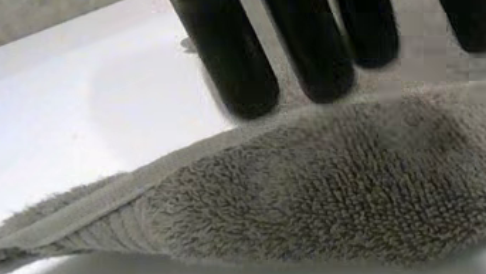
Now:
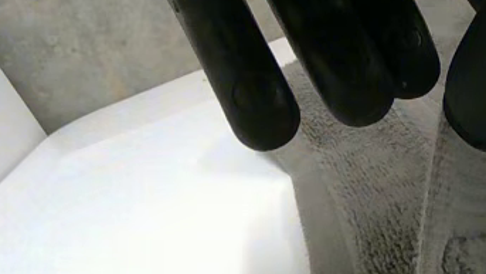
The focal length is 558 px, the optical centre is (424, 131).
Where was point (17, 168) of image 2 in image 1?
out of view
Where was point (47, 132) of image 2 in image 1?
out of view
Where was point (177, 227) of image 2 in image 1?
out of view
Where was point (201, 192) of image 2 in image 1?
out of view
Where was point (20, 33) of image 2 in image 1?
out of view
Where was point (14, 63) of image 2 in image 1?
out of view
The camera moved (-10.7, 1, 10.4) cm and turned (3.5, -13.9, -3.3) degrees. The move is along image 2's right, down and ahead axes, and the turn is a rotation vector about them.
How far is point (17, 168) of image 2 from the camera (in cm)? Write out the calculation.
Match in image 1: out of view, so can't triangulate
Depth ≈ 50.5 cm
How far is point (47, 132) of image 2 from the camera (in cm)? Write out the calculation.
Match in image 1: out of view, so can't triangulate
Depth ≈ 60.0 cm
